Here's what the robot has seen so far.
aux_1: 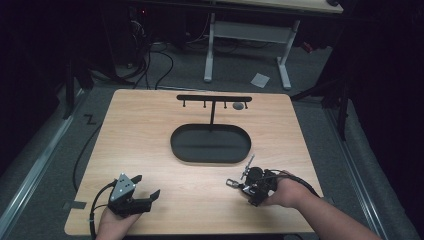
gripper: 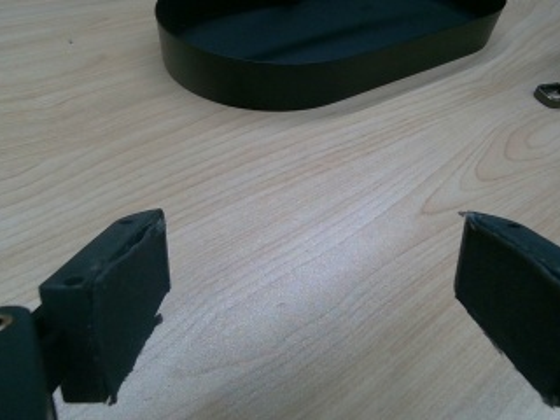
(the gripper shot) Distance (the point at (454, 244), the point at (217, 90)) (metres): 0.155
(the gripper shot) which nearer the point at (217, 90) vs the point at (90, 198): point at (90, 198)
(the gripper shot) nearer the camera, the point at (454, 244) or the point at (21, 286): point at (21, 286)
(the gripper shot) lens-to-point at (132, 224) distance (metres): 0.087
